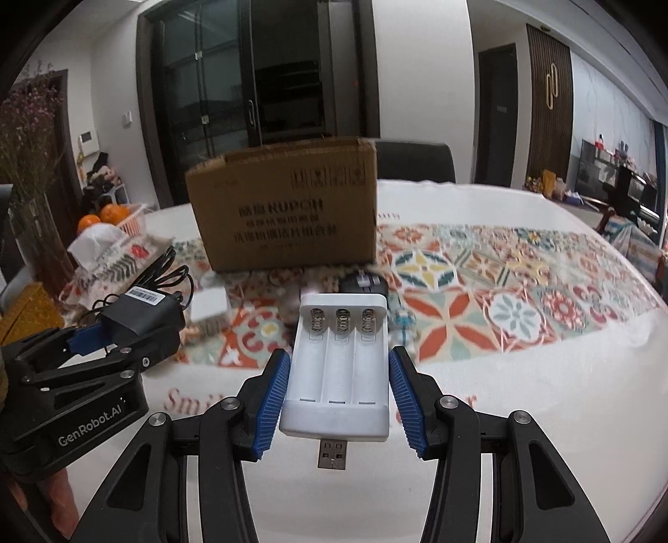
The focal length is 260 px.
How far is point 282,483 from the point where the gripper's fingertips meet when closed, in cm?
10.3

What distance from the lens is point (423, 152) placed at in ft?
2.486

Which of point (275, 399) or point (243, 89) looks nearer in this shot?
point (275, 399)

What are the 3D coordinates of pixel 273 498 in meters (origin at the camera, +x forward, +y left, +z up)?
(0.125, 0.043, -0.141)

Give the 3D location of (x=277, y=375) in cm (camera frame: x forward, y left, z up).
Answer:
(9.3, 2.3, -3.4)

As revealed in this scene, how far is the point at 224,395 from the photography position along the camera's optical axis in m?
0.191

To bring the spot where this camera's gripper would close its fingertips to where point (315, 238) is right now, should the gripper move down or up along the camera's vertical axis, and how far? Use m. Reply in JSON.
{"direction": "up", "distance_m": 0.095}

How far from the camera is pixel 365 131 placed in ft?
4.369

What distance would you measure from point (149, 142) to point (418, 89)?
1.728 metres

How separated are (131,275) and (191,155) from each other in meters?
1.537

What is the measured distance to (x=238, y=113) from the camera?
1240 millimetres

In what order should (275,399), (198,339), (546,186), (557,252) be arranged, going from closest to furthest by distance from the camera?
(275,399) → (198,339) → (557,252) → (546,186)

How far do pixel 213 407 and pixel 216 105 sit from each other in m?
1.783

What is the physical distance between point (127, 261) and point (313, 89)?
3.304m

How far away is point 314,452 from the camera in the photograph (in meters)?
0.154

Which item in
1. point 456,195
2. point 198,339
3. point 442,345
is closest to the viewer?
point 442,345

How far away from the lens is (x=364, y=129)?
1363 mm

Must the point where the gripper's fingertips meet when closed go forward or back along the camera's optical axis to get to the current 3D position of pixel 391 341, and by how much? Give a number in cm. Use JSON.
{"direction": "forward", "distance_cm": 8.6}

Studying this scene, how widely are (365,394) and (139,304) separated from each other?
0.459 feet

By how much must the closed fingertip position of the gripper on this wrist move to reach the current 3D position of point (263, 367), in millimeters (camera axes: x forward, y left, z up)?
(86, 67, -35)

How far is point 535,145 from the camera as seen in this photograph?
1.735 meters

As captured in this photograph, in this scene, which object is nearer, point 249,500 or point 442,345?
point 249,500

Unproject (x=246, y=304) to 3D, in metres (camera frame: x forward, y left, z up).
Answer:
(0.284, 0.105, -0.019)

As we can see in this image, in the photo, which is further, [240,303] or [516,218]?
[516,218]

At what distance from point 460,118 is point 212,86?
60.24 inches

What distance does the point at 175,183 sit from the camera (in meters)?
1.489

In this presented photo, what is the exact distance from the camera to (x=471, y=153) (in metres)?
1.282
